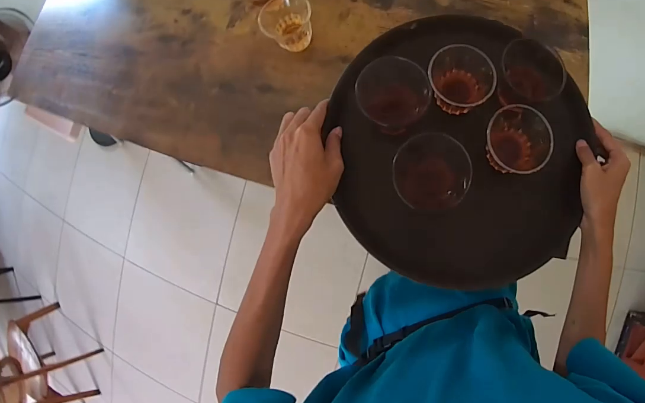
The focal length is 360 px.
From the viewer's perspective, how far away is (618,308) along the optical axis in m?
1.262

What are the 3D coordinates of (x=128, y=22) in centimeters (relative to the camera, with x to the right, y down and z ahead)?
(-38.0, -32.3, 55.9)

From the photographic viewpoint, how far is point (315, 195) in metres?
0.379

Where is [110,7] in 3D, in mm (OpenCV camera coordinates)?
(-452, -377, 576)

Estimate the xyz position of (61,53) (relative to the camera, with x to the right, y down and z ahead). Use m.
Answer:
(-0.582, -0.292, 0.591)

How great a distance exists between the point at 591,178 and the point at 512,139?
0.108 meters

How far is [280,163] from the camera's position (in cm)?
39.2

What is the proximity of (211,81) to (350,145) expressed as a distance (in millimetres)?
236

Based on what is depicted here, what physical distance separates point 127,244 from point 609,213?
2001mm

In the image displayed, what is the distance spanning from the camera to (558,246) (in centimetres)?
38.8

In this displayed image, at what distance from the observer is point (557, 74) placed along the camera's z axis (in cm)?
35.6

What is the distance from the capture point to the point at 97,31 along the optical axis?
577 mm

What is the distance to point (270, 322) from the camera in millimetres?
393

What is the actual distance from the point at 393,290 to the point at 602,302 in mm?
349

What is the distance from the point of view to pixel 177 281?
1.628 m

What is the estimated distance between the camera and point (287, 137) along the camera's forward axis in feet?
1.280
